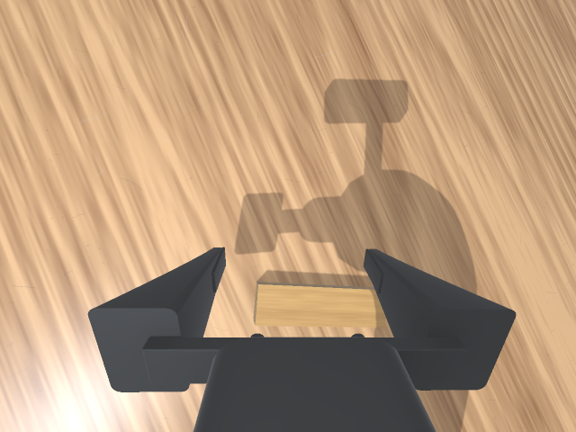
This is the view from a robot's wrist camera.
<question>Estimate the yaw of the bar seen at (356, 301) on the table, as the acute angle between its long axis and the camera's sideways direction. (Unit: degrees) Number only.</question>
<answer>4</answer>
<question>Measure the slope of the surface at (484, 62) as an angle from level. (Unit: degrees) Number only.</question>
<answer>0</answer>
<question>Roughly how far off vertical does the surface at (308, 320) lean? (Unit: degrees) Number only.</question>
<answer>90</answer>
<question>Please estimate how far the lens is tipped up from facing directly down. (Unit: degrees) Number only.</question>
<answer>14</answer>
